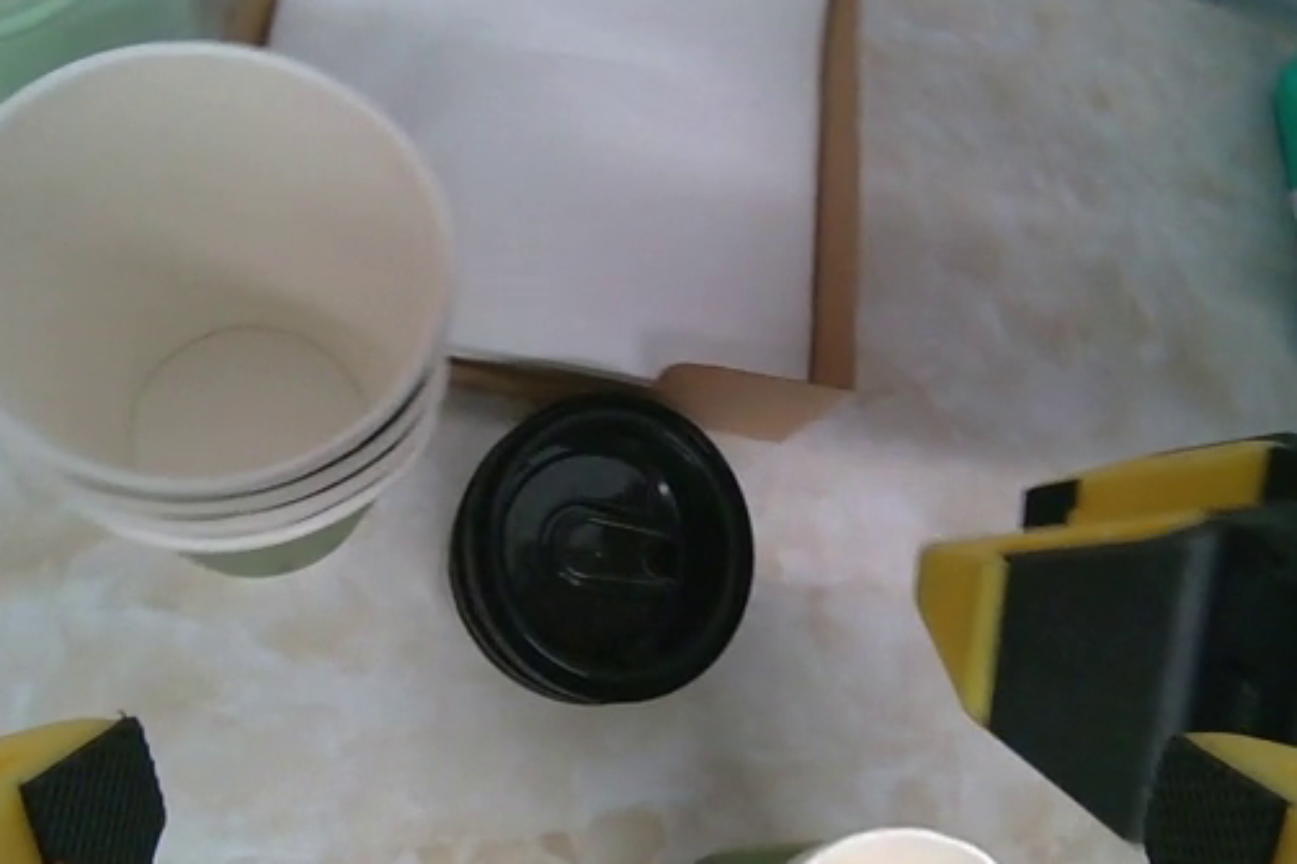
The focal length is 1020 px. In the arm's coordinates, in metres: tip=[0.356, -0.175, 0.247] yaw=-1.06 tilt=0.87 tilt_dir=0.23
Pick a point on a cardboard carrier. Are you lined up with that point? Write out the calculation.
Cardboard carrier: at (733, 401)
Where the gripper would land, going straight down: (403, 794)
Offset right in the image: about 0.094 m
Offset up in the image: about 0.124 m
Image right, in the arm's axes = (cos(yaw), sin(yaw)) = (cos(-1.06), sin(-1.06)) = (0.489, -0.872)
Image up, in the arm's axes = (-sin(yaw), cos(yaw)) = (0.872, 0.489)
Move = offset right * image right + offset up * image up = 0.094 * (0.489, -0.872) + 0.124 * (0.872, 0.489) = (0.154, -0.021) m
Goal = tip + move = (0.356, -0.175) + (0.154, -0.021) = (0.510, -0.196) m
Length of the move = sqrt(0.154^2 + (-0.021)^2) = 0.155 m
Lined up (within 0.02 m)? 0.155 >= 0.02, so no
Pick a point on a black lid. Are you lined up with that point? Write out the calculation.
Black lid: at (602, 540)
Where the gripper would land, going straight down: (403, 794)
Offset right in the image: about 0.049 m
Offset up in the image: about 0.072 m
Image right, in the arm's axes = (cos(yaw), sin(yaw)) = (cos(-1.06), sin(-1.06)) = (0.489, -0.872)
Image up, in the arm's axes = (-sin(yaw), cos(yaw)) = (0.872, 0.489)
Move = offset right * image right + offset up * image up = 0.049 * (0.489, -0.872) + 0.072 * (0.872, 0.489) = (0.087, -0.008) m
Goal = tip + move = (0.356, -0.175) + (0.087, -0.008) = (0.443, -0.183) m
Length of the move = sqrt(0.087^2 + (-0.008)^2) = 0.087 m
Lined up (within 0.02 m)? 0.087 >= 0.02, so no
